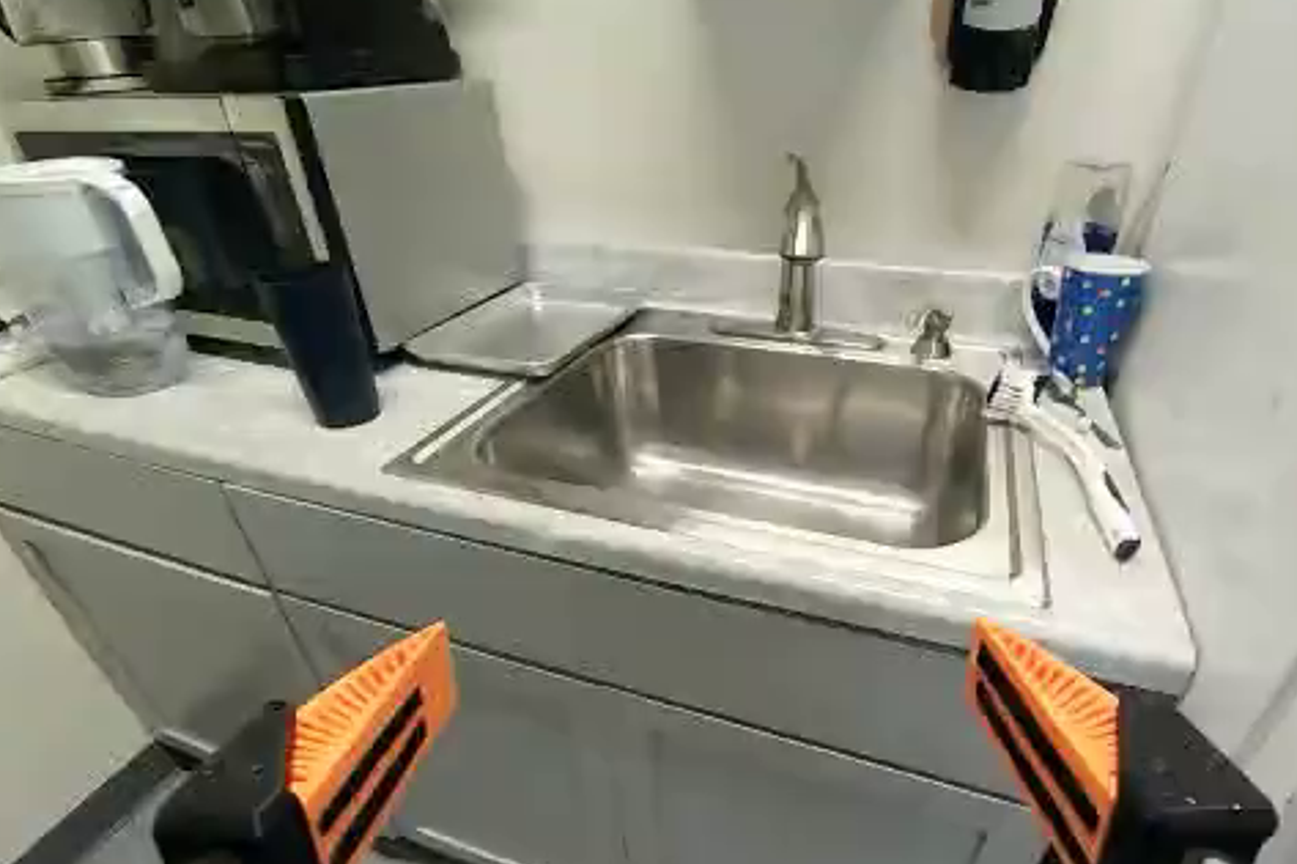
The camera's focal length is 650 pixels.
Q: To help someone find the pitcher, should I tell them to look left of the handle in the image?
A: yes
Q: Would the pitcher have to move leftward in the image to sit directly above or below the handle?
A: no
